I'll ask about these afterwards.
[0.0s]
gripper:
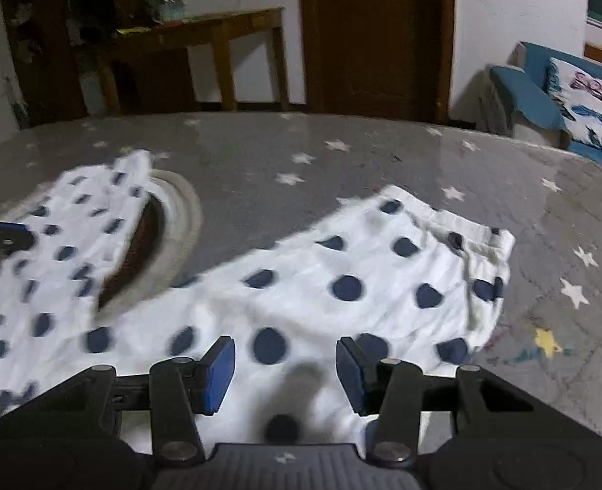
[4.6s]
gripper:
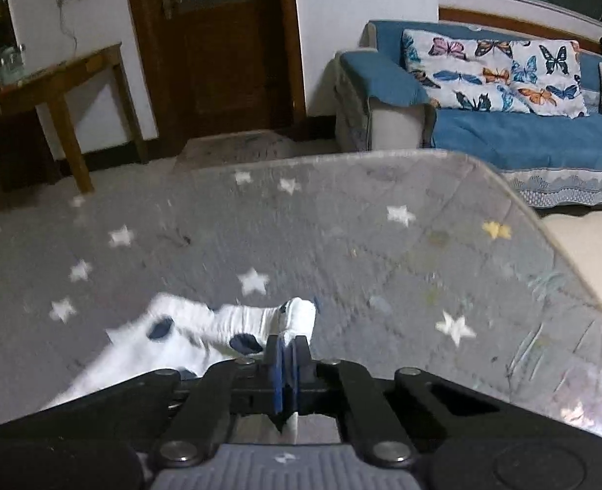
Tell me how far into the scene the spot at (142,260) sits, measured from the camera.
272 millimeters
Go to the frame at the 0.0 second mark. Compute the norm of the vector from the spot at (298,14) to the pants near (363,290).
2119 millimeters
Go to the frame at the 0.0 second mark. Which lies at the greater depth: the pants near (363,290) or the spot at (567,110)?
the spot at (567,110)
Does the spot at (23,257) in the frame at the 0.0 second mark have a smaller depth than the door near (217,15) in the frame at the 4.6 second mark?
yes
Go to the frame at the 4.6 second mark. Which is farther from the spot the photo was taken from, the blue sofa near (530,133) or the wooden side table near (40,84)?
the blue sofa
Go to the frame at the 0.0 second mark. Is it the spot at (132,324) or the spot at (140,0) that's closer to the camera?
the spot at (132,324)
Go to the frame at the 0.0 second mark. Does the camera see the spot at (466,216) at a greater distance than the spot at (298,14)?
no
